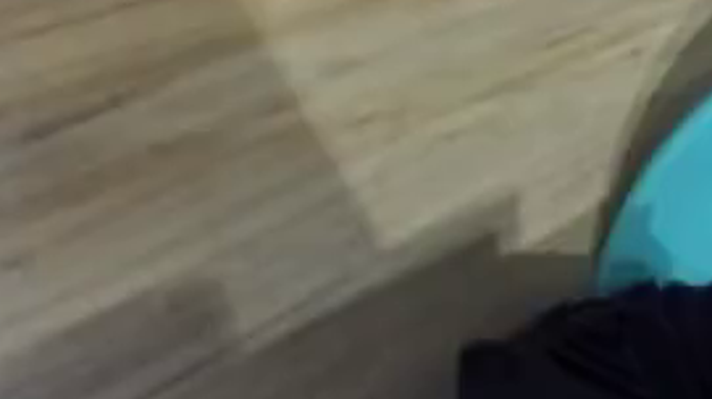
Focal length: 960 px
How much distance lies between the spot at (592,166) and the spot at (306,190), point to point, in centimeters?
7 centimeters
How far does the spot at (300,224) lie from the point of view of this shot, in centimeters?
14 centimeters
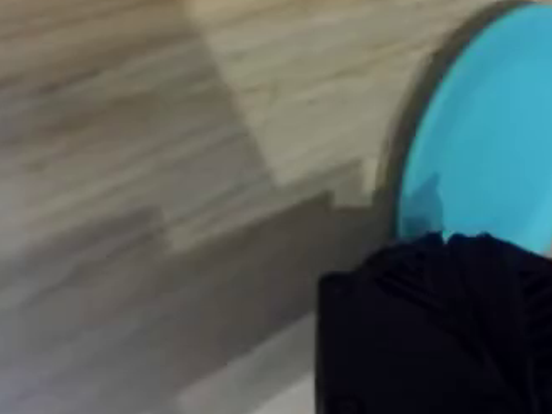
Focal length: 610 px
How much distance lies between the spot at (167,214) and the spot at (308,360), point to point, in centimeters?
8 centimeters
How far does the spot at (461,285) lie from the point of view of this shot, in centimeters?
16 centimeters
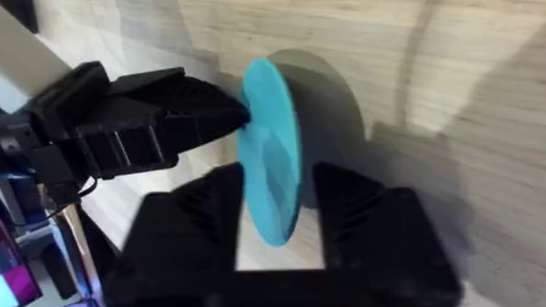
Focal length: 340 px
How much distance lies between the spot at (484,153) and the spot at (57,235), point to point, in centimeters?
189 centimeters
How far does the spot at (234,25) lie from the point of view of this shot, in centimeters?
23 centimeters
